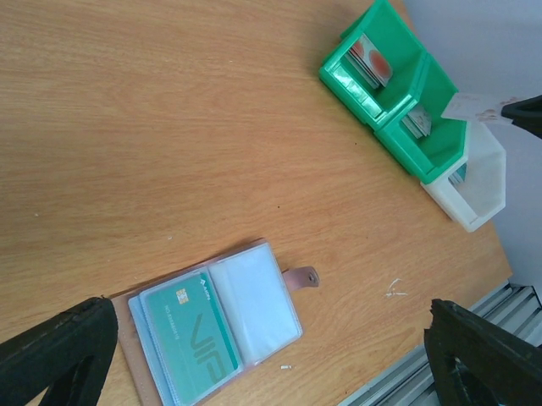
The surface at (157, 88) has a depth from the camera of 32.8 cm.
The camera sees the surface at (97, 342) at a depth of 8.5 cm.
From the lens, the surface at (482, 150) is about 59.9 cm away.
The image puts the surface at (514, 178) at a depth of 65.4 cm.
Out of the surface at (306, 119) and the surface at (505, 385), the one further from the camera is the surface at (306, 119).
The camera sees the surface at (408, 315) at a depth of 43.3 cm.
